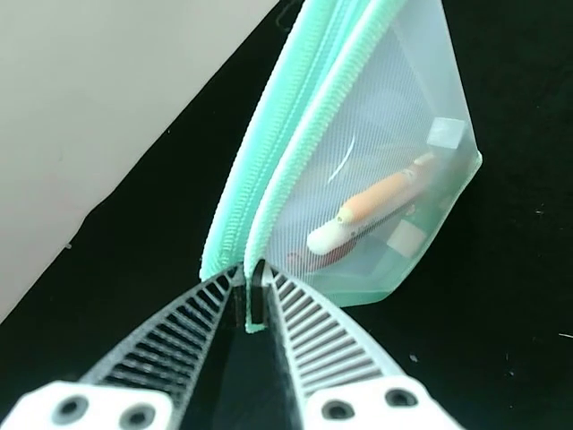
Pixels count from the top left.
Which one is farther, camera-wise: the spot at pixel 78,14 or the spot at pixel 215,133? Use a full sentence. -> Given the spot at pixel 78,14 and the spot at pixel 215,133, the farther one from the lens is the spot at pixel 215,133.
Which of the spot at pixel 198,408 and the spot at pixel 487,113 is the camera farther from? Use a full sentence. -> As for the spot at pixel 198,408 and the spot at pixel 487,113, the farther away is the spot at pixel 487,113.
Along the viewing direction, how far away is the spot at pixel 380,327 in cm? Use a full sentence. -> The spot at pixel 380,327 is at a depth of 29.8 cm.
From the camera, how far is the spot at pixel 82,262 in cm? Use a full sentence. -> The spot at pixel 82,262 has a depth from the camera of 47.0 cm.
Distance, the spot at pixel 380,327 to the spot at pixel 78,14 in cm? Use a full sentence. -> The 3D distance between the spot at pixel 380,327 and the spot at pixel 78,14 comes to 35.5 cm.
